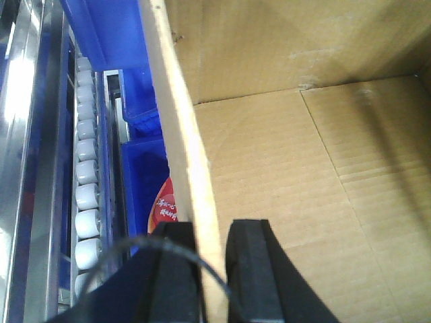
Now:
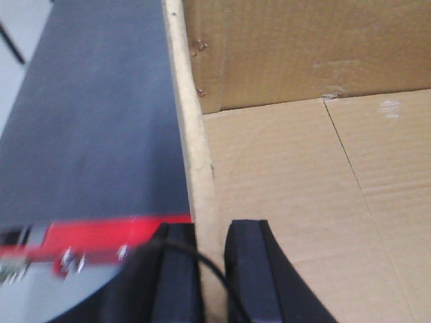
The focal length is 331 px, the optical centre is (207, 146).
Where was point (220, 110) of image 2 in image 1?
[198, 102]
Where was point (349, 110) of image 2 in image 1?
[325, 101]
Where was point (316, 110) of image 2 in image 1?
[293, 100]
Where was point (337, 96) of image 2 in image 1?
[312, 86]
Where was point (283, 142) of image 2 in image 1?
[262, 135]
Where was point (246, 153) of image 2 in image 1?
[226, 147]
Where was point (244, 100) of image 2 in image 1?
[223, 93]
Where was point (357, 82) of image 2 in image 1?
[333, 74]
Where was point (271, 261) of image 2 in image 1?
on the gripper
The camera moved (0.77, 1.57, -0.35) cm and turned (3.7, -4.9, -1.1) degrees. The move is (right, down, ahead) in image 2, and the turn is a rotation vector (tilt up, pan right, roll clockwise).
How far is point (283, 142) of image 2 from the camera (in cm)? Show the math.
Same point in image 1: (262, 135)
Lens distortion: small
Corrected for the turn = (262, 135) rotated by (-3.7, 4.9, 1.1) degrees = (292, 158)
Disparity in y = 158 − 142 = 16 px
Pixels from centre = 158 − 146 = 12 px
Depth = (focal length × move down − pixels from centre × move ahead) ÷ disparity = (331 × 1.57 − 12 × (-0.35)) ÷ 16 = (519.67 − (-4.2)) ÷ 16 = 523.87 ÷ 16 = 32.7 cm
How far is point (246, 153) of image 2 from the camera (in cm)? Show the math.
Same point in image 1: (226, 147)
Lens distortion: small
Corrected for the turn = (226, 147) rotated by (-3.7, 4.9, 1.1) degrees = (254, 169)
Disparity in y = 169 − 153 = 16 px
Pixels from centre = 169 − 146 = 23 px
Depth = (focal length × move down − pixels from centre × move ahead) ÷ disparity = (331 × 1.57 − 23 × (-0.35)) ÷ 16 = (519.67 − (-8.05)) ÷ 16 = 527.72 ÷ 16 = 33.0 cm
